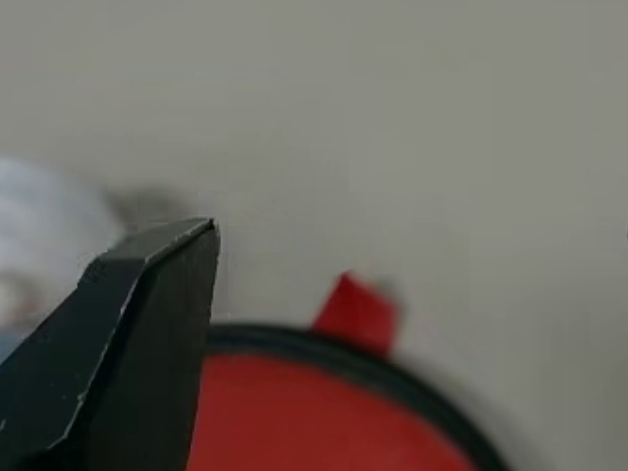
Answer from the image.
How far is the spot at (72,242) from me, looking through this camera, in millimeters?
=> I'd estimate 211mm.
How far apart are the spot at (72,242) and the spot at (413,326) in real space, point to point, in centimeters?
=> Roughly 10.0cm in a straight line.
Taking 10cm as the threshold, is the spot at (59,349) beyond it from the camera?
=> No.
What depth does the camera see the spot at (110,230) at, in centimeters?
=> 22.2cm, roughly.
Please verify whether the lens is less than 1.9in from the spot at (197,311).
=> No.
